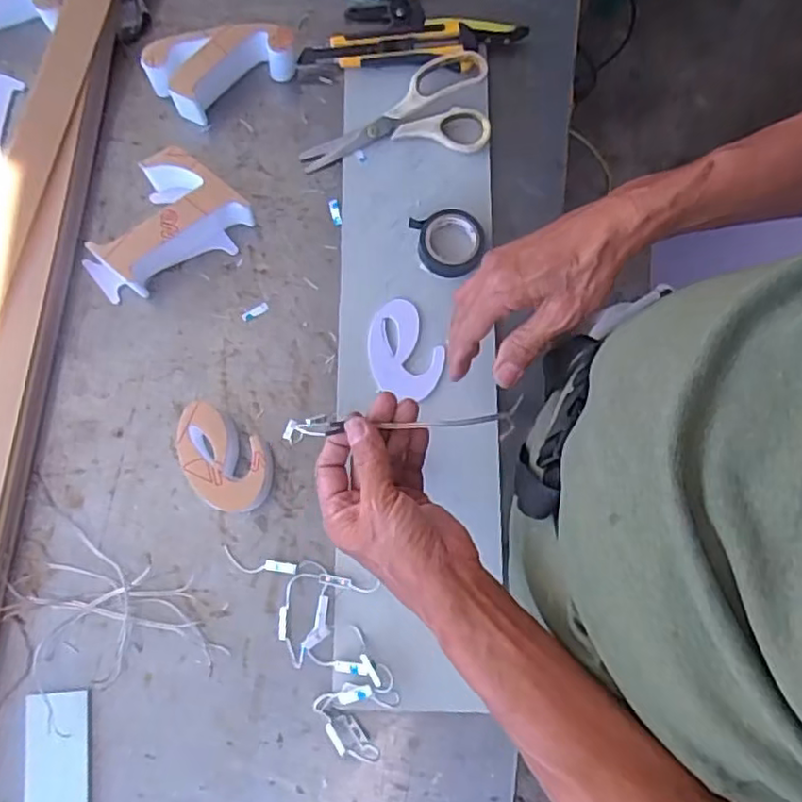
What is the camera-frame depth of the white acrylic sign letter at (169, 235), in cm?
56.9
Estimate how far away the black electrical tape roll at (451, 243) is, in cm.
57.4
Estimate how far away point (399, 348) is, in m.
0.56
